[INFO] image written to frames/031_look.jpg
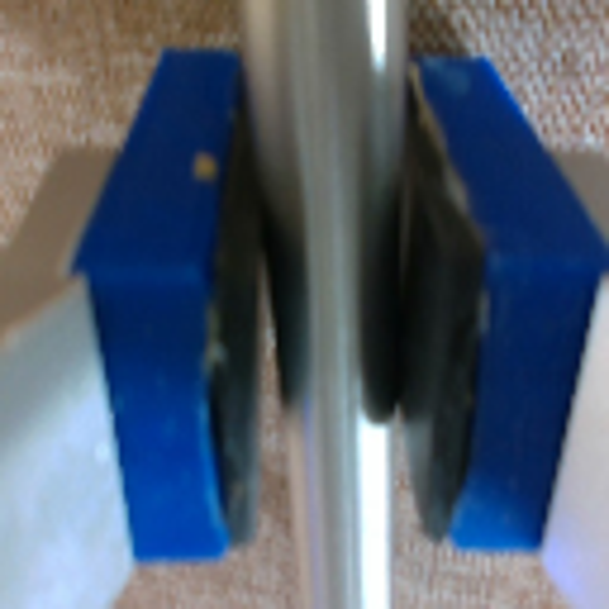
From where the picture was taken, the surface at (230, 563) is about 187 millimetres away.
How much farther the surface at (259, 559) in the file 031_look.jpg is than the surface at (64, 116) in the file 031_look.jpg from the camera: 52 millimetres.
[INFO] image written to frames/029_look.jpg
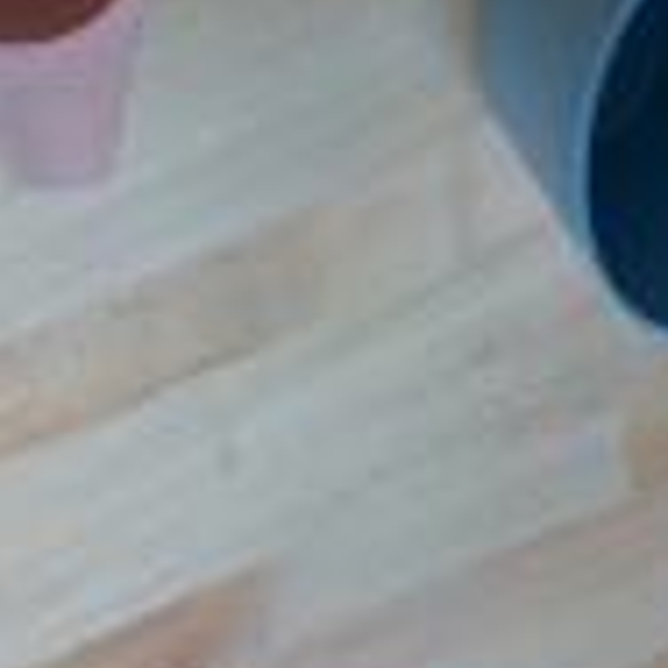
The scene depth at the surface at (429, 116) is 320 millimetres.
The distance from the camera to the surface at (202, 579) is 376 millimetres.
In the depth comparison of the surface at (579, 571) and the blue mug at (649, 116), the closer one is the blue mug at (649, 116).
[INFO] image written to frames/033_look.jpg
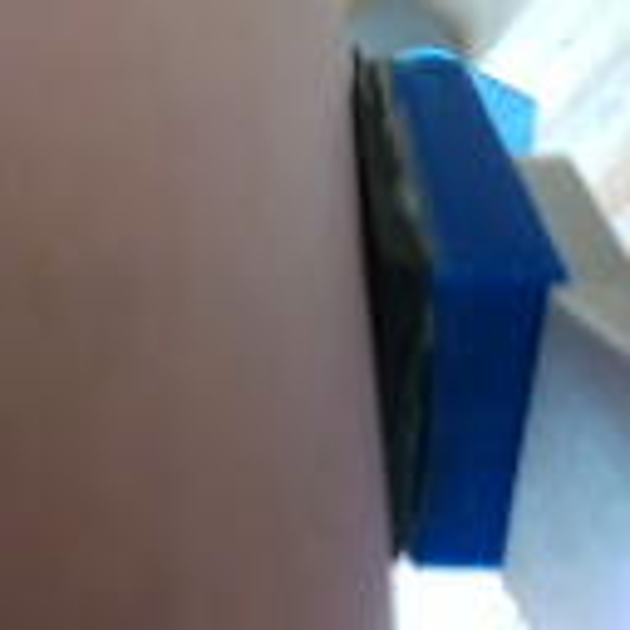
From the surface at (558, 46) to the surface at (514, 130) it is 96 millimetres.
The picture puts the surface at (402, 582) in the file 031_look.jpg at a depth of 175 millimetres.
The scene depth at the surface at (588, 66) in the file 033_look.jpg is 385 millimetres.
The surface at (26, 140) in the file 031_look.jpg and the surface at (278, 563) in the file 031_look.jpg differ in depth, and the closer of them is the surface at (26, 140) in the file 031_look.jpg.
